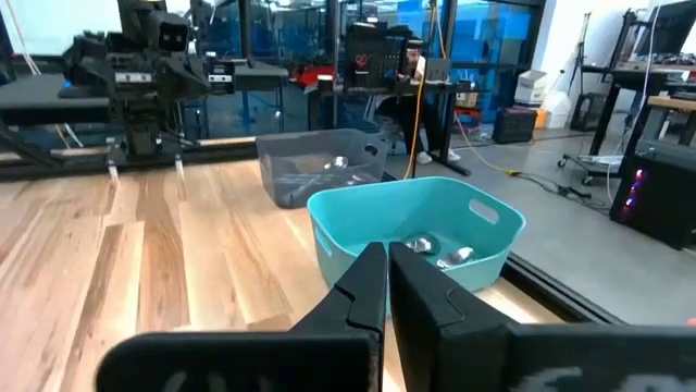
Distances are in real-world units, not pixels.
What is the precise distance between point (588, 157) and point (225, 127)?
3537 millimetres

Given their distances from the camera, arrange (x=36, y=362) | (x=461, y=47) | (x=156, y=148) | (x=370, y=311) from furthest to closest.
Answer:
(x=461, y=47)
(x=156, y=148)
(x=36, y=362)
(x=370, y=311)

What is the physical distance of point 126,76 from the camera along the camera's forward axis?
1.519 ft

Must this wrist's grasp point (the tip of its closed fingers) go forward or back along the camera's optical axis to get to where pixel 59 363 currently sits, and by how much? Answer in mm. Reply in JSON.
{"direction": "forward", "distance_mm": 157}

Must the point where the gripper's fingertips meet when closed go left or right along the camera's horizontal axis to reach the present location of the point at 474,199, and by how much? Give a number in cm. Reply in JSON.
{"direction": "right", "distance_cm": 13.3}

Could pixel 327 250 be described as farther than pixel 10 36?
No

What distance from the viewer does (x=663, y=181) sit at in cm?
218.9

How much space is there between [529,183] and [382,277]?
3390 mm

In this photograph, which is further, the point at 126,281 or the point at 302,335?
the point at 126,281

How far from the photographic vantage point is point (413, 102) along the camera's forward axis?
120.93 inches

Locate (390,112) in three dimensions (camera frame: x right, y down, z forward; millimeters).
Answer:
(335, -781, 3284)

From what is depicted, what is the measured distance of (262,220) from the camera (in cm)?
49.6

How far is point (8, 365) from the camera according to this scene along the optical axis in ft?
0.864

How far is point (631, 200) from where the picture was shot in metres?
2.382

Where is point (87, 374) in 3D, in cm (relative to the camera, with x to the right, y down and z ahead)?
(-19.9, 13.1, 25.9)

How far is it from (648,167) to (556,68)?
3.053m

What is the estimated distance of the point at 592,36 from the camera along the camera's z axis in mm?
4561

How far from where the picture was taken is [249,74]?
41.21 inches

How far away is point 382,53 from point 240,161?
193.7 cm

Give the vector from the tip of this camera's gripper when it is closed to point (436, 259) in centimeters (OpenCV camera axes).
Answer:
(8.6, 5.6, 30.8)

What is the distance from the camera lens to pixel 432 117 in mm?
3397

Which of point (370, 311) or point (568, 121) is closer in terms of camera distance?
point (370, 311)

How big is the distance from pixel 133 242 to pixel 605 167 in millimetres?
3635

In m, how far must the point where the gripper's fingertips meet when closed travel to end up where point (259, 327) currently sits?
0.243

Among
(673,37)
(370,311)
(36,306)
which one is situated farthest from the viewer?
(673,37)

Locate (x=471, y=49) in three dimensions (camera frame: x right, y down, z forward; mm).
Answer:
(1515, -1914, 4571)

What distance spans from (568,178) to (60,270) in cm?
371.0
